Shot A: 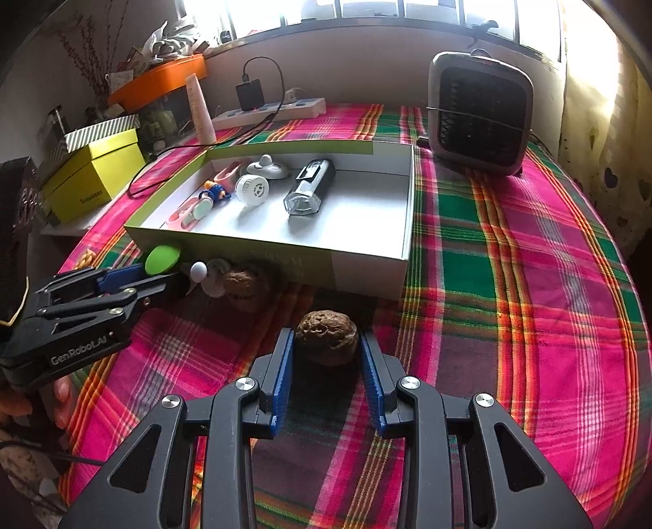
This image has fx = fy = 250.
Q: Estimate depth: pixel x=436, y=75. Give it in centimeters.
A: Roughly 17.5cm.
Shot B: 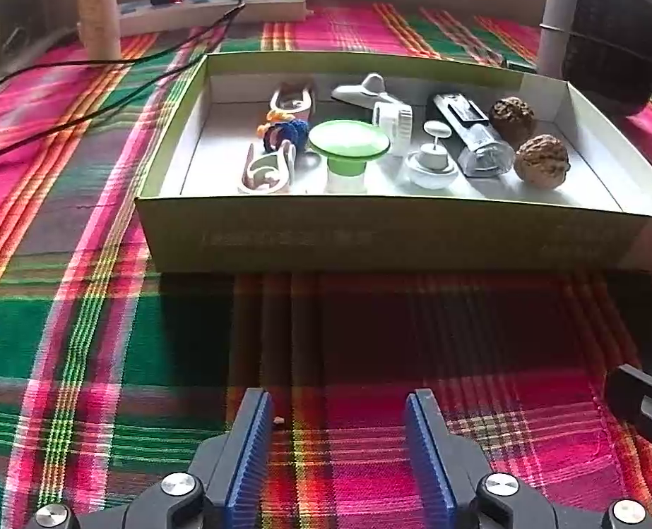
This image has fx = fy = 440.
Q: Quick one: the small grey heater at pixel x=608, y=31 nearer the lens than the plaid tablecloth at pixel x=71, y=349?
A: no
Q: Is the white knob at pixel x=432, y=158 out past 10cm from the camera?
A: yes
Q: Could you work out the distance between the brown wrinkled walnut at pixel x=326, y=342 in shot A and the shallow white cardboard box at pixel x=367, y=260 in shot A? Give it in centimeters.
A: Close to 4.4cm.
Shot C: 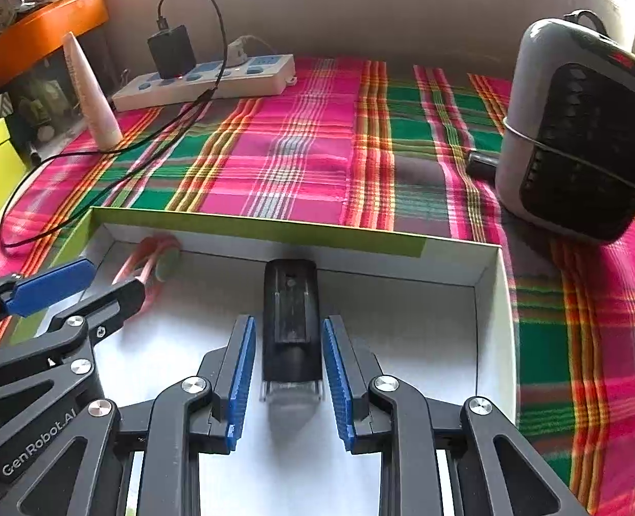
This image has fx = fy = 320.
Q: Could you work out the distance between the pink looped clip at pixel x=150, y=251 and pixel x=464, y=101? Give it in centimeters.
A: Approximately 32.7cm.
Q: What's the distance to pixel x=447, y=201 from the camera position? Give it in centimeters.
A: Approximately 19.5cm.
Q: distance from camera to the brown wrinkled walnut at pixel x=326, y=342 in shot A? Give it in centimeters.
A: Somewhere near 10.5cm.
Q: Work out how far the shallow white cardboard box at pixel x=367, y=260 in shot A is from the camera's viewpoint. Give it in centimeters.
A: I'd estimate 12.0cm.
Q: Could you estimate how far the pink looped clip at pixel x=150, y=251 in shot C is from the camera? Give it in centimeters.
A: It's 16.3cm away.
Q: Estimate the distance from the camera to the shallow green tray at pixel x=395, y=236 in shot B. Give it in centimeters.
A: Maybe 15.1cm.
